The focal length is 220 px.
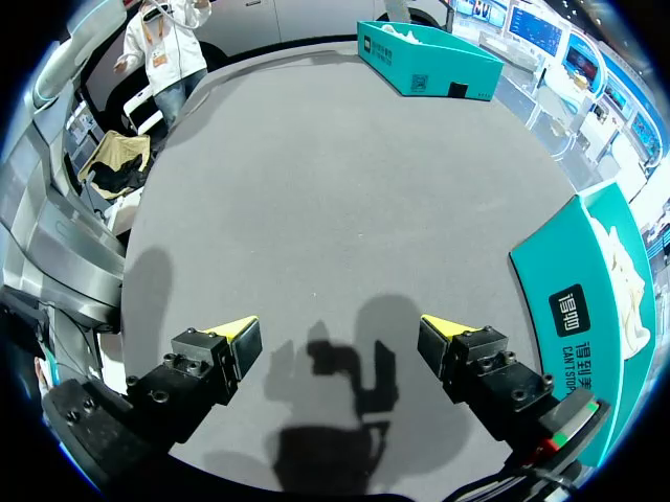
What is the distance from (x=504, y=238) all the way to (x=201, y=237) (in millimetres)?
431

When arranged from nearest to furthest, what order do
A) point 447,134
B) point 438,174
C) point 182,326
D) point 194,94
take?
1. point 182,326
2. point 438,174
3. point 447,134
4. point 194,94

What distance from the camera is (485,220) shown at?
26.6 centimetres

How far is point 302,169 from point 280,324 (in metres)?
0.219

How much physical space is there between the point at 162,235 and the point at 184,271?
95 mm

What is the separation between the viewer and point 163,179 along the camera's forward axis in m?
0.342

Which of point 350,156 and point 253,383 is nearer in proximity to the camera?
point 253,383

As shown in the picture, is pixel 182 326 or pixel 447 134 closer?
pixel 182 326

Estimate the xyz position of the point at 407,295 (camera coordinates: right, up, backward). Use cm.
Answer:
(7.4, -6.0, -23.0)

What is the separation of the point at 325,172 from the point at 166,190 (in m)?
0.311

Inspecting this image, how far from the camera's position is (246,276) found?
0.813 ft

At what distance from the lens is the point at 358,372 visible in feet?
0.645

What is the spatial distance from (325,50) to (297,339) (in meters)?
0.928

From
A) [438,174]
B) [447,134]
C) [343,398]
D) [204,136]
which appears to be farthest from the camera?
[204,136]

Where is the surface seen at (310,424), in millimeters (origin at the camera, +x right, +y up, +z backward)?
(-30, -191, -172)

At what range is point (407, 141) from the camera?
0.339 m

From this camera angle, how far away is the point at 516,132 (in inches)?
14.53

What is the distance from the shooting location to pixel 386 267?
0.246 metres

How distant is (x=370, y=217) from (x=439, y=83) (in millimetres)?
404

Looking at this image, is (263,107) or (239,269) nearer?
(239,269)

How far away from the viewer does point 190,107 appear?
490 millimetres

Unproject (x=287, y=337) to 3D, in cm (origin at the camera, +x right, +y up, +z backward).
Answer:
(-5.6, -10.2, -21.6)

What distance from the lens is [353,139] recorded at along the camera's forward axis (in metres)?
0.344
